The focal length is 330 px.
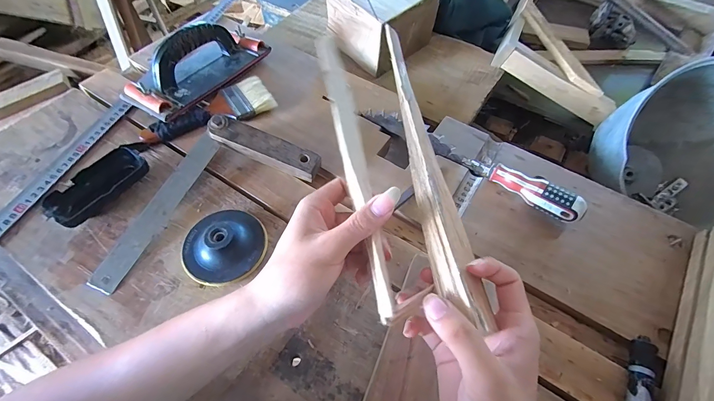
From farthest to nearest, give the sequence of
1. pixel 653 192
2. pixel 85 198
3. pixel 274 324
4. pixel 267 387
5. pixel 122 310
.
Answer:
pixel 653 192 → pixel 85 198 → pixel 122 310 → pixel 267 387 → pixel 274 324

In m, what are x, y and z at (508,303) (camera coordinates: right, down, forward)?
(0.109, 0.074, 0.235)

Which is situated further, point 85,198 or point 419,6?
point 419,6

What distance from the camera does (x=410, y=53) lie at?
0.623m

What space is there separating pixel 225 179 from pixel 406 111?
0.251 meters

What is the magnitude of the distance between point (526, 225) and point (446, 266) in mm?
221

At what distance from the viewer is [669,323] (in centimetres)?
33.9

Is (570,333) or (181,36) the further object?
(181,36)

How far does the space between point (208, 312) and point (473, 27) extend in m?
0.714

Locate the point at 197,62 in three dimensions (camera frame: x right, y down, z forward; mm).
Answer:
(-264, -228, 538)

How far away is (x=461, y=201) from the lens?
42.4 cm

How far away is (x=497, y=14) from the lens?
673 millimetres

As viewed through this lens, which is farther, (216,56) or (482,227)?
(216,56)

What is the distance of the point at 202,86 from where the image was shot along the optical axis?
50.0 cm

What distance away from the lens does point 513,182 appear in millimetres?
406

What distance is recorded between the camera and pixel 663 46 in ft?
2.436

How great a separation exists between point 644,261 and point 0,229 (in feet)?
2.455

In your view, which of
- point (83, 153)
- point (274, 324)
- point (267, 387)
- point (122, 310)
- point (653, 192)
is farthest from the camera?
point (653, 192)

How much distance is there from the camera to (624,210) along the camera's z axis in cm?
41.7

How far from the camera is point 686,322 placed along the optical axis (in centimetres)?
32.9

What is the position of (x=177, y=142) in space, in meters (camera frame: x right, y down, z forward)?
(-0.257, -0.082, 0.465)

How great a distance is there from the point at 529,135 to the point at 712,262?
0.438 meters

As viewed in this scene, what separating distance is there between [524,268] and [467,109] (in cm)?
30.3
